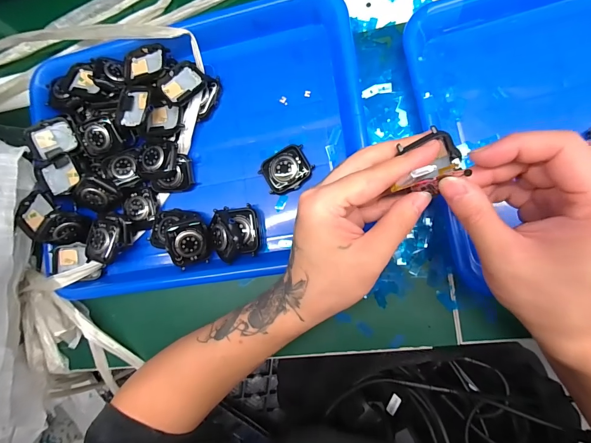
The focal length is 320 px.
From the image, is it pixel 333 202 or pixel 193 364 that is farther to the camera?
pixel 193 364

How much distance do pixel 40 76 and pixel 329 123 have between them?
305 millimetres

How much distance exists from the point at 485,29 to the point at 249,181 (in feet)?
0.83

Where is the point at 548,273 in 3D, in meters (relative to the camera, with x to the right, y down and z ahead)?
(0.139, 0.029, 0.176)

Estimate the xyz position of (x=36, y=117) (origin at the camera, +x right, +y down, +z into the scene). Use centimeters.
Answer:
(-27.1, -10.9, 33.6)

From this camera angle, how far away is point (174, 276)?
31.6 cm

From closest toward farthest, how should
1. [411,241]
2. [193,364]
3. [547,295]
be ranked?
[547,295] < [193,364] < [411,241]

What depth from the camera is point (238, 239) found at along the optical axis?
0.948 feet

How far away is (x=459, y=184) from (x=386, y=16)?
0.20m

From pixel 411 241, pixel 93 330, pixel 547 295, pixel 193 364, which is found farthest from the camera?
pixel 93 330

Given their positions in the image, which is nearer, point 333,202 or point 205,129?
point 333,202

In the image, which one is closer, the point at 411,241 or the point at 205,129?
the point at 411,241

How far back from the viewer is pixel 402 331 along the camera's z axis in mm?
295

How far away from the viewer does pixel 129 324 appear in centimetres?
33.9

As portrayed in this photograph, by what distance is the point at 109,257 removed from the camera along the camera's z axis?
0.31 metres

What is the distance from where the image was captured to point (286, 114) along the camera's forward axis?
31.6cm

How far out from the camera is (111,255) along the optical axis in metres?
0.32

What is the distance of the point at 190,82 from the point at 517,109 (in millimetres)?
301

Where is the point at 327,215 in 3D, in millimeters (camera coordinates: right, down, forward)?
(19, -4, 193)

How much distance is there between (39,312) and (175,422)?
19.9 centimetres

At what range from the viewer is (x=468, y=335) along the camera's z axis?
0.927ft

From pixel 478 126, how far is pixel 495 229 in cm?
13.4

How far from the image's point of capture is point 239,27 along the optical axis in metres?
0.31
